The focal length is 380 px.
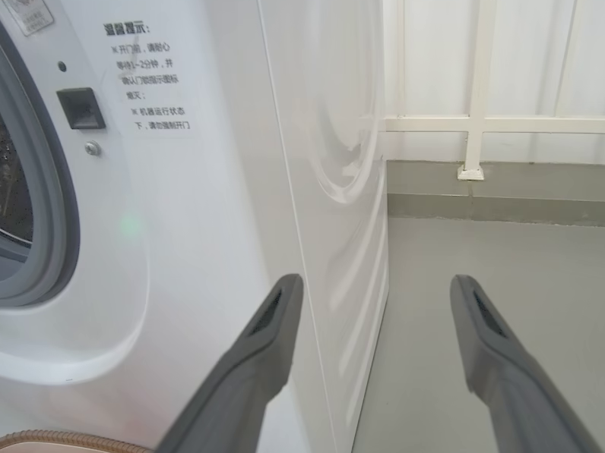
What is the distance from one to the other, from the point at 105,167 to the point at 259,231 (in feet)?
0.331

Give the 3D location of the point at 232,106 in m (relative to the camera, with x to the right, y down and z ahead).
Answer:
(-0.030, -0.053, 0.168)

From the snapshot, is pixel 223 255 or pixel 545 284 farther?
pixel 545 284

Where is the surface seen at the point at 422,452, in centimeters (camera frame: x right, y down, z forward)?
(14.9, 28.7, 45.1)

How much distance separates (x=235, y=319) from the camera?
0.232 meters

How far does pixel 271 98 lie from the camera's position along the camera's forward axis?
197 mm

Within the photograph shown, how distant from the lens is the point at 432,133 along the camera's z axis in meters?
0.958

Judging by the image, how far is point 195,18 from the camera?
0.149 meters

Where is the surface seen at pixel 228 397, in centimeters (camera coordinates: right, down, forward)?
(-1.3, 2.9, 6.6)

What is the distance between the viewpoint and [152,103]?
174 mm

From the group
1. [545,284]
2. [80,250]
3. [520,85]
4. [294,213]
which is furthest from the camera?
[520,85]

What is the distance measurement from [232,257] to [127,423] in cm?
24.8

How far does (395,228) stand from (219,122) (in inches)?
31.68

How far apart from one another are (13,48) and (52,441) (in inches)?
15.17

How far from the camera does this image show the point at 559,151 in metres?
0.931

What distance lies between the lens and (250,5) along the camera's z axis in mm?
171

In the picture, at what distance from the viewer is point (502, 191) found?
0.887 m

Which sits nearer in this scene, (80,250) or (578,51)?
(80,250)

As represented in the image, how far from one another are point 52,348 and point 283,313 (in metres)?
0.367

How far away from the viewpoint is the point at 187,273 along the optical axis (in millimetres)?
225

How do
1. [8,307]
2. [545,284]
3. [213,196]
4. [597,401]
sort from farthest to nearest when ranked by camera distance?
[545,284]
[597,401]
[8,307]
[213,196]

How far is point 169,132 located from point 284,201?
7.1 centimetres
